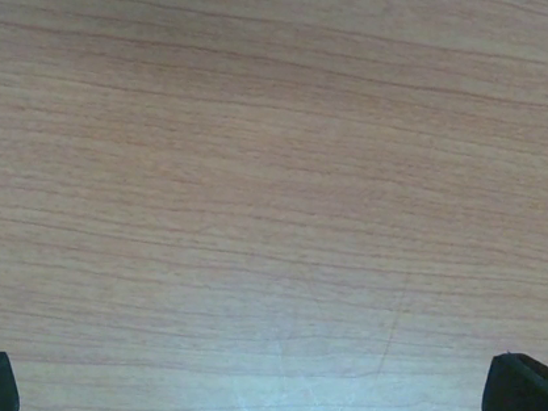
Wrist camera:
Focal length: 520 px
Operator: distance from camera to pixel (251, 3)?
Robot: 0.205 m, roughly.
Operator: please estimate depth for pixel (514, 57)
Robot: Around 0.225 m.
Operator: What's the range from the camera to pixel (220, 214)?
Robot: Estimated at 0.212 m.
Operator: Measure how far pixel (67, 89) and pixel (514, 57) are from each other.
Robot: I'd say 0.188 m.
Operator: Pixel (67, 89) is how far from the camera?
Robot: Approximately 0.197 m.
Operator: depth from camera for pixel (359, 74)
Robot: It's about 0.215 m away.
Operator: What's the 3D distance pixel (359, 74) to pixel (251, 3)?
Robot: About 0.053 m, straight-line.
